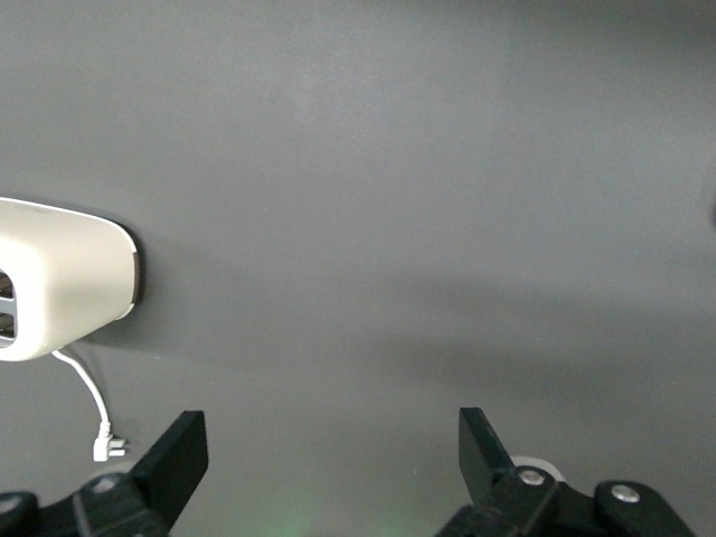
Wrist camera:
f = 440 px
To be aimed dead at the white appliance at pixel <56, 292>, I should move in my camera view up.
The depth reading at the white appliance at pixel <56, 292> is 0.43 m.
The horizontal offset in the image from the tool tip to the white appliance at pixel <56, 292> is 0.29 m to the left.
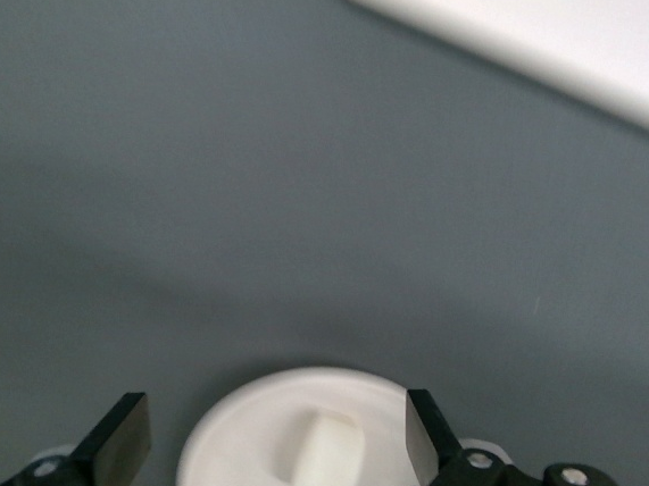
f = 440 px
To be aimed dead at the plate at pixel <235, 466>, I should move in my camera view down.
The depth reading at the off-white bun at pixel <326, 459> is 0.32 m.
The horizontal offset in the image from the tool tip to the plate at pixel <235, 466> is 0.04 m to the left.
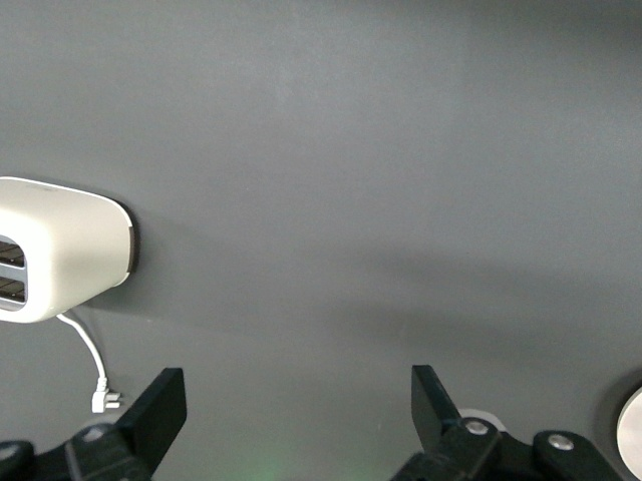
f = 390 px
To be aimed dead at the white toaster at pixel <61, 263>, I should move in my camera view up.
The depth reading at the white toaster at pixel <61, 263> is 0.43 m.
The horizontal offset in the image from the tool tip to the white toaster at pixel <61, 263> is 0.28 m to the left.
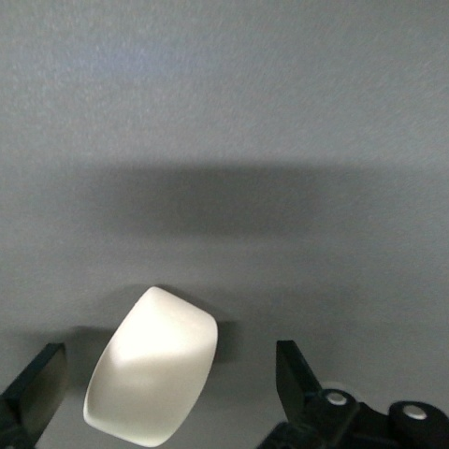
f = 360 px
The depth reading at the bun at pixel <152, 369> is 0.14 m.
